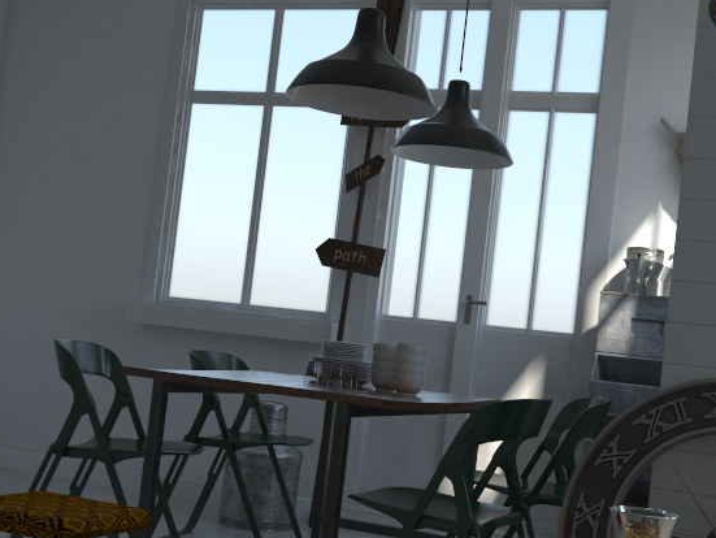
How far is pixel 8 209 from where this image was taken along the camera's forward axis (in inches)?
326

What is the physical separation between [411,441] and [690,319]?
124 inches

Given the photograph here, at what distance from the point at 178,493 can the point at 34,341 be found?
155 cm

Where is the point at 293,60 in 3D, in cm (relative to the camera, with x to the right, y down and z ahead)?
(-42, -135, 756)

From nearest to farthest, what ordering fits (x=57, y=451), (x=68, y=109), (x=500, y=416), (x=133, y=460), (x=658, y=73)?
(x=500, y=416)
(x=57, y=451)
(x=658, y=73)
(x=133, y=460)
(x=68, y=109)

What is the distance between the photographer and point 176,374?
4.34 metres

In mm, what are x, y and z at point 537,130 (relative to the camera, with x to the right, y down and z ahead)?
(1070, -825, 6841)

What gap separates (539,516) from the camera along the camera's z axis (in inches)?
259

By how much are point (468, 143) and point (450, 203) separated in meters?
1.31

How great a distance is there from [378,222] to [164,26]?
2119 mm

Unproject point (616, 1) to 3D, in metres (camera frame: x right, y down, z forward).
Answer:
(1.50, -1.55, 6.65)

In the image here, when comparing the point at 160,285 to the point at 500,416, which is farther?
the point at 160,285

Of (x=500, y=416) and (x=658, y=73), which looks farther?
(x=658, y=73)

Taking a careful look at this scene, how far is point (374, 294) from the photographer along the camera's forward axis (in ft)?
23.2

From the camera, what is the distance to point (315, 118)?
7449 millimetres

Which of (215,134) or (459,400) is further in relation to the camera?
(215,134)

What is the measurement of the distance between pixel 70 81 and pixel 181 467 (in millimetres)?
3560

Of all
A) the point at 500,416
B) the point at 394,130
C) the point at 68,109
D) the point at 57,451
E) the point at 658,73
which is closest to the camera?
the point at 500,416

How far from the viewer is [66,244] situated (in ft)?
26.4

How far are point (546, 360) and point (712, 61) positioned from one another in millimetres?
2867

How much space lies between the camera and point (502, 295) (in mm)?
6819

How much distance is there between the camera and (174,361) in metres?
7.61

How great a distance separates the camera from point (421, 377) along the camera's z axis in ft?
15.7
